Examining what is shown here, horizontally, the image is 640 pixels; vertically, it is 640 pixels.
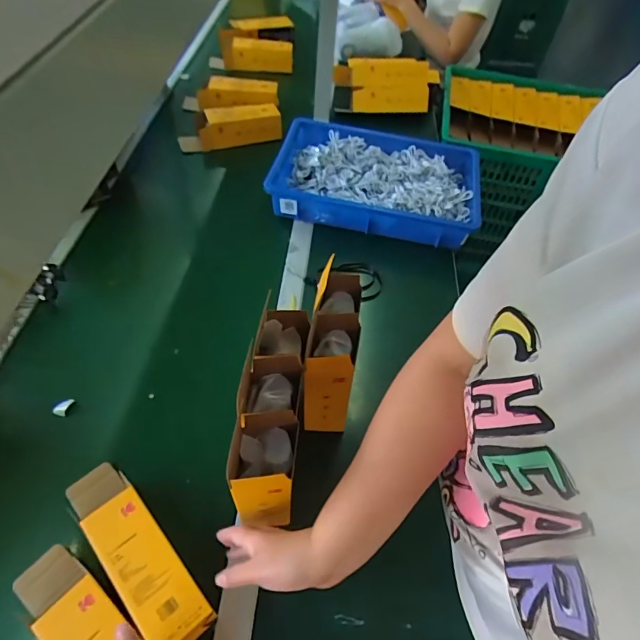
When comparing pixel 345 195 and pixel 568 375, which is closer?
pixel 568 375

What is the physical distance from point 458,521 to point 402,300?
1.653ft

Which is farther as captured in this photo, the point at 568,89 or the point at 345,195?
the point at 568,89

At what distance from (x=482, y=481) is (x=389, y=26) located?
64.98 inches

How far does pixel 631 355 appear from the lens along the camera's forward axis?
184mm

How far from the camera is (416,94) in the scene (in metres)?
1.210

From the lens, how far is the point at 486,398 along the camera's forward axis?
241mm

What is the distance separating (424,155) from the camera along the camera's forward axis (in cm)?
98.8

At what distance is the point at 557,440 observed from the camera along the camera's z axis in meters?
0.208

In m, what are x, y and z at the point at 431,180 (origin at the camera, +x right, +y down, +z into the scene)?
(0.246, -0.306, 0.948)

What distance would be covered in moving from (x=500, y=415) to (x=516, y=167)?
3.517 ft

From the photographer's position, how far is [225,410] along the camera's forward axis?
2.413 feet

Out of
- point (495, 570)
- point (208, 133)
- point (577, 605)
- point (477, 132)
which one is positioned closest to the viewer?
point (577, 605)

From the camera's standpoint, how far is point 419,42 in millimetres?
1549

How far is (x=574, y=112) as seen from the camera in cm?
129.5

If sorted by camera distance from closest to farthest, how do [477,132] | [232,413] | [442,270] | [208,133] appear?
[232,413] → [442,270] → [208,133] → [477,132]

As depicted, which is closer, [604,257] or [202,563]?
[604,257]

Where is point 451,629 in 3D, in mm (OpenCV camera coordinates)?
(156, 365, 479)

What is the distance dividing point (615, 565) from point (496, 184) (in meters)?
1.131

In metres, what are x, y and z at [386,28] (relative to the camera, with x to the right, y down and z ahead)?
(0.226, -0.980, 1.489)

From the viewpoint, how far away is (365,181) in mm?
952

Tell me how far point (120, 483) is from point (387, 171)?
80.9 centimetres

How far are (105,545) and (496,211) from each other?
1175 millimetres
